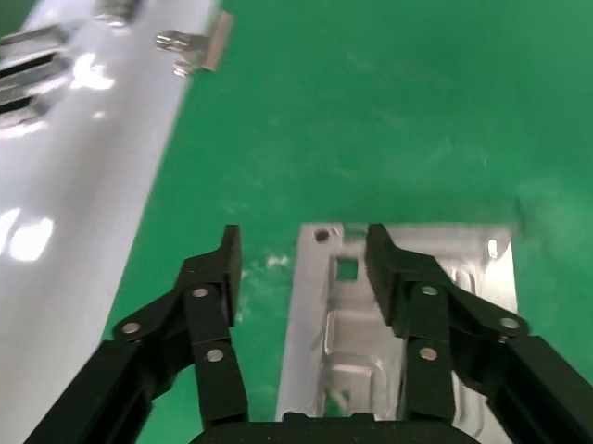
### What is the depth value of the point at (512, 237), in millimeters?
about 222 mm

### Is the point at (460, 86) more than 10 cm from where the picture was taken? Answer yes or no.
yes

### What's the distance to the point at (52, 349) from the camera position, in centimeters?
about 35.6 cm

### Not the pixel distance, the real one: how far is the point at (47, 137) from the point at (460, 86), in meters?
about 0.488 m

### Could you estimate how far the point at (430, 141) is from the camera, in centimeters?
about 26.2 cm

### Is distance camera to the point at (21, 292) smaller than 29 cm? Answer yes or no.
no

